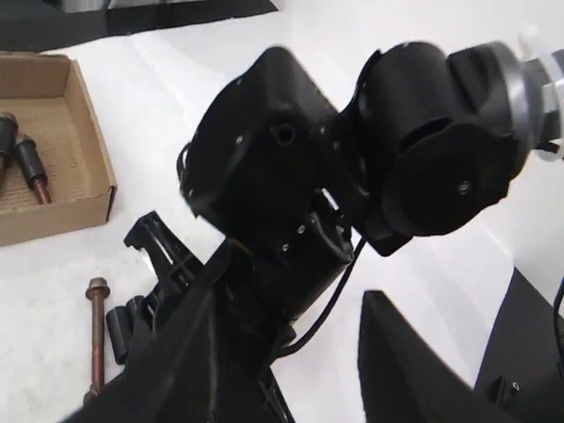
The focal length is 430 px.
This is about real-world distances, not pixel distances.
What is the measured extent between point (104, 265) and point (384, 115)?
0.253 metres

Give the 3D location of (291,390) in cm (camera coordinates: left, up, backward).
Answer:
(-0.7, -15.6, -34.5)

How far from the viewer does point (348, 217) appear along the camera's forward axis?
0.665ft

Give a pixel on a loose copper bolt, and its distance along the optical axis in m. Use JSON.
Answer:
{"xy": [94, 331], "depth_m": 0.305}

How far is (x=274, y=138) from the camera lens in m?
0.171

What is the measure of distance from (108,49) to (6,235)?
263 millimetres

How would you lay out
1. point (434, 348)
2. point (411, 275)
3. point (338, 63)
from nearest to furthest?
point (434, 348) < point (411, 275) < point (338, 63)

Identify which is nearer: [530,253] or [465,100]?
[465,100]

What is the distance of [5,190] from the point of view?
33.9 centimetres

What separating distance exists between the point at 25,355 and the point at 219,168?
0.695 feet

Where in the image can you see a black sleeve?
(122, 328)

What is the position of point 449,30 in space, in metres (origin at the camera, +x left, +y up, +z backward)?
(-0.209, 0.204, -0.550)

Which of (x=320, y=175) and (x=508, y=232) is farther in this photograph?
(x=508, y=232)

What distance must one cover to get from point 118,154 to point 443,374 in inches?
14.84

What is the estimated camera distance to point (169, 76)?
503 mm

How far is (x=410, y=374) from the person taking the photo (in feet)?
0.284

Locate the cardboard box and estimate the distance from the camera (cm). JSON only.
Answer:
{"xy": [84, 145], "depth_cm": 38.2}

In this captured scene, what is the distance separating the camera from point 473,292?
1.586 feet

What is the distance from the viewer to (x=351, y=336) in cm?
39.8

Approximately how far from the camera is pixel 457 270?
49.4 cm
